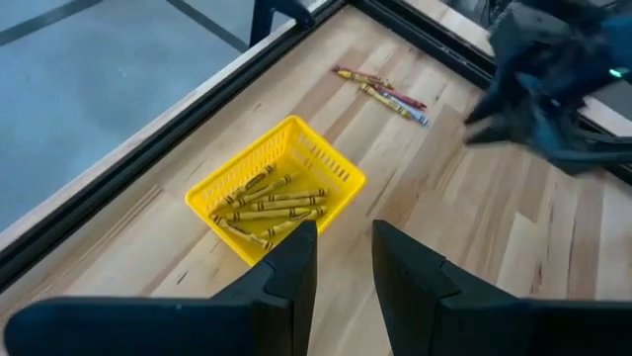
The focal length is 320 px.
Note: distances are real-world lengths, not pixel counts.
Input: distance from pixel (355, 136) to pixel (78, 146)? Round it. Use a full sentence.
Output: The actual distance between pixel (355, 136) and pixel (78, 146) is close to 126 cm.
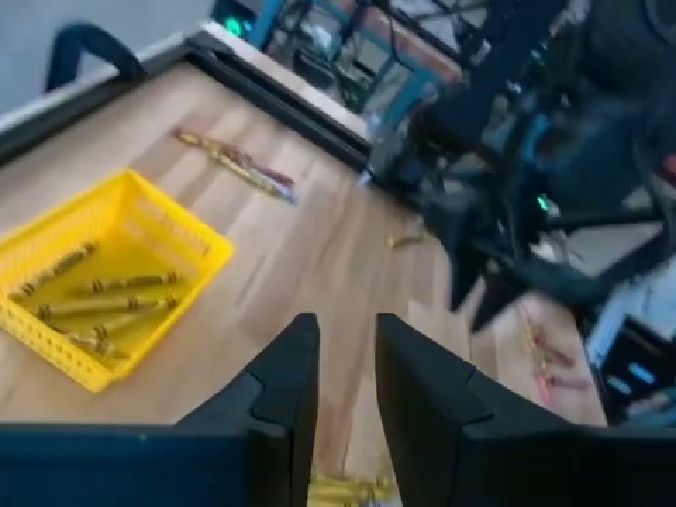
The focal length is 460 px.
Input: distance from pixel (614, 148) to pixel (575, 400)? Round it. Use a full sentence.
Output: The actual distance between pixel (614, 148) and pixel (575, 400) is close to 41 cm.
